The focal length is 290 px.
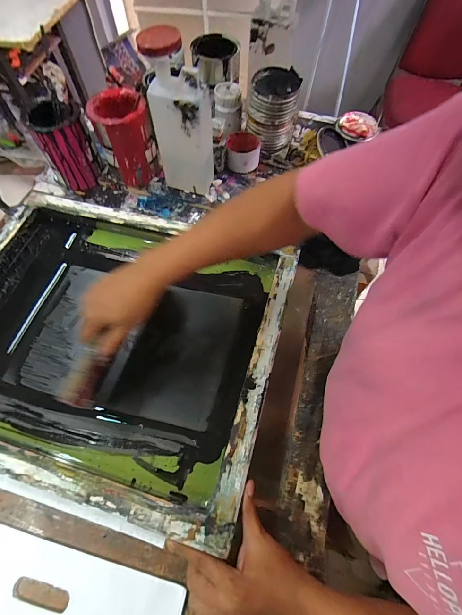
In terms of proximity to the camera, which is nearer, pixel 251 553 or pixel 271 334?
pixel 251 553

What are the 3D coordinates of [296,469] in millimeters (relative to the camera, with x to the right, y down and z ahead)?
(97, 242, 434)

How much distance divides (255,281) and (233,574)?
412mm

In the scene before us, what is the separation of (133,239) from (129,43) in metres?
0.407

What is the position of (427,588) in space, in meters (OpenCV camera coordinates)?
(0.142, 0.202, 0.210)

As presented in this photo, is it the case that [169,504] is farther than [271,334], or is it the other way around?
[271,334]

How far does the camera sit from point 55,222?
61.3 cm

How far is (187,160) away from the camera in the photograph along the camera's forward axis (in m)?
0.579

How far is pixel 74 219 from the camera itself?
1.951 feet

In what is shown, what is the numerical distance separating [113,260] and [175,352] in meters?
0.238

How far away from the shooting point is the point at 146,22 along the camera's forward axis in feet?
5.880

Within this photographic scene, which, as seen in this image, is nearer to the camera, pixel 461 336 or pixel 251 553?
pixel 461 336

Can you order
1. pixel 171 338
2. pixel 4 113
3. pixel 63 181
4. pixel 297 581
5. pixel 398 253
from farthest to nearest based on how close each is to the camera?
pixel 4 113 → pixel 63 181 → pixel 171 338 → pixel 297 581 → pixel 398 253

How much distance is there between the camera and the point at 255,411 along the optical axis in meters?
0.402

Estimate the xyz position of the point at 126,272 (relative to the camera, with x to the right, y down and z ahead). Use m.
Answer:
(-0.129, -0.043, 0.360)

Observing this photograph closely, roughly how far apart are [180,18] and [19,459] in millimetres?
2375

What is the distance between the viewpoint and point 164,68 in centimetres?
46.9

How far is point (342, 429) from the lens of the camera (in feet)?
1.164

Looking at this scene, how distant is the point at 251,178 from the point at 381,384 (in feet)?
1.809

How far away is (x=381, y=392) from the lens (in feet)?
0.883

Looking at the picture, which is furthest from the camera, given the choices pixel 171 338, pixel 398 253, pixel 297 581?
pixel 171 338

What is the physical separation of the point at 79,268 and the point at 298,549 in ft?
1.907

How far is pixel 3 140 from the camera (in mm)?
1567
